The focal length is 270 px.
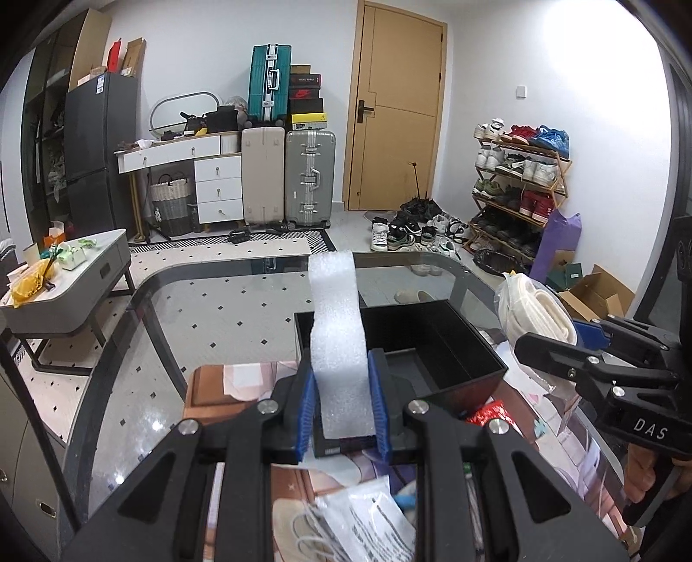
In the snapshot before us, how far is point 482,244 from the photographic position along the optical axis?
1736 millimetres

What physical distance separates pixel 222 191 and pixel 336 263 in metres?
1.857

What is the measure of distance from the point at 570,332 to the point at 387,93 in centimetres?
252.6

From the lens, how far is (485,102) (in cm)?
157.4

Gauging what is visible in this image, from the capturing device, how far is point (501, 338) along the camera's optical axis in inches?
13.76

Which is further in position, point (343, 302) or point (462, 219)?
point (462, 219)

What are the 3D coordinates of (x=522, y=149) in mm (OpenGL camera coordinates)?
(1112, 862, -1223)

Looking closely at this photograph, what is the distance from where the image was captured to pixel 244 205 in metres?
1.737

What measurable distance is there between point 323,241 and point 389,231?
44.9cm

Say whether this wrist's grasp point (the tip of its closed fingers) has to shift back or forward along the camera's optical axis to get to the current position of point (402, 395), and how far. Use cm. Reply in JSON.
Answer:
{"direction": "back", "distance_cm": 4.4}

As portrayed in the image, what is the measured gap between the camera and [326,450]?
187mm

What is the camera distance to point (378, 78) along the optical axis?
180.8 centimetres

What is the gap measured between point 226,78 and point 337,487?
2421 millimetres

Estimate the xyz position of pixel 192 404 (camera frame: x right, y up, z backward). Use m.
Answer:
(-0.156, -0.120, -0.221)

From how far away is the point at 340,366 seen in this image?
10.9 cm

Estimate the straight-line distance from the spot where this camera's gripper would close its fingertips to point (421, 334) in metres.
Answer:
0.203

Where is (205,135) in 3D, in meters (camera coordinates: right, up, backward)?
(-0.940, 1.024, -1.397)

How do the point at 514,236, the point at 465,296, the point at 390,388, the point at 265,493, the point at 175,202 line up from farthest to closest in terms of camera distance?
the point at 175,202 → the point at 514,236 → the point at 465,296 → the point at 390,388 → the point at 265,493

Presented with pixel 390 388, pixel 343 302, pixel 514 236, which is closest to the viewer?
pixel 390 388

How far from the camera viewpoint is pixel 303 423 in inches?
3.02

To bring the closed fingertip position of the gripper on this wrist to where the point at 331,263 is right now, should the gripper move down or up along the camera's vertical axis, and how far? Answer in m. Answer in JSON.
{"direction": "up", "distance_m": 0.047}

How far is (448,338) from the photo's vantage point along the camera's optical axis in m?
0.285

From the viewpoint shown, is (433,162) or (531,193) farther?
(433,162)

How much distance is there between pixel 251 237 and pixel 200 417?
1684 mm

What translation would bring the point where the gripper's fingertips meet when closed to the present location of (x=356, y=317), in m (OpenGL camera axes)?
(0.006, 0.020, 0.007)

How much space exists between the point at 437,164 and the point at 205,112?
220.2cm
